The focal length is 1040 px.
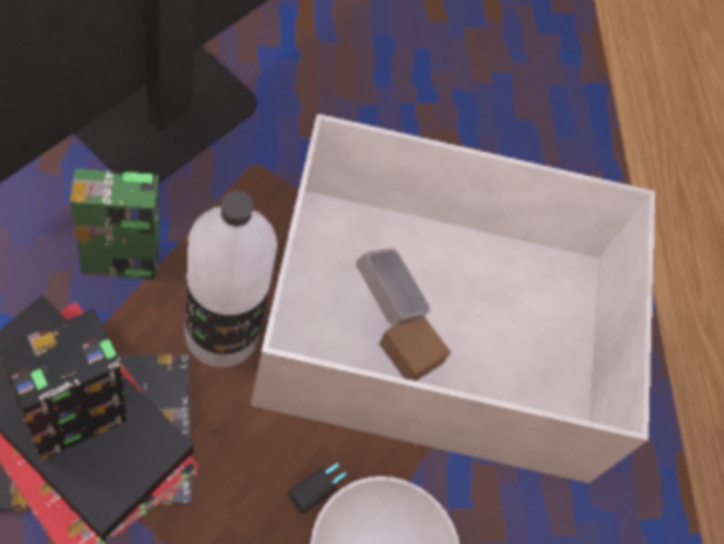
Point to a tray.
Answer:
(392, 285)

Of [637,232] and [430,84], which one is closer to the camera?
[637,232]

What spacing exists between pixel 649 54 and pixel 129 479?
69.98 inches

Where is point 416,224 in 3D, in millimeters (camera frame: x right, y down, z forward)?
(69, -61, 1346)

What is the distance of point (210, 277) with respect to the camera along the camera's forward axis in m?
1.016

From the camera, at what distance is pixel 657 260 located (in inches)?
85.98

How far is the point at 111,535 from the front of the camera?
1107 millimetres

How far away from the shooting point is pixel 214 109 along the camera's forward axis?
136.5cm

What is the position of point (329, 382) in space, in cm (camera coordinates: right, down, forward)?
(-3.5, 11.6, 110.2)

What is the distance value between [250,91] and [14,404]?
0.530m

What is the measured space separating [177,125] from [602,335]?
59.7cm

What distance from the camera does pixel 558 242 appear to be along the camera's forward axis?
1.349 m

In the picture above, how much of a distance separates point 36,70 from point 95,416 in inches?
14.44

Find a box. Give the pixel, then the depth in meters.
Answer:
(414, 349), 1.224 meters

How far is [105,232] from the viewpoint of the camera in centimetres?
114.5

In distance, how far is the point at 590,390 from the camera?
128.5 centimetres

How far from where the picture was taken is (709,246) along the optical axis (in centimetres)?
221.9
